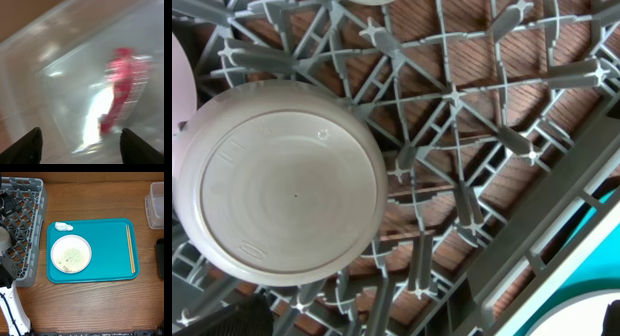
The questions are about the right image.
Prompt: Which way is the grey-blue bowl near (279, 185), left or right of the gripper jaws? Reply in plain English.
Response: That's left.

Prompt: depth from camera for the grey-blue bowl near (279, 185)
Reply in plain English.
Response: 170mm from the camera.

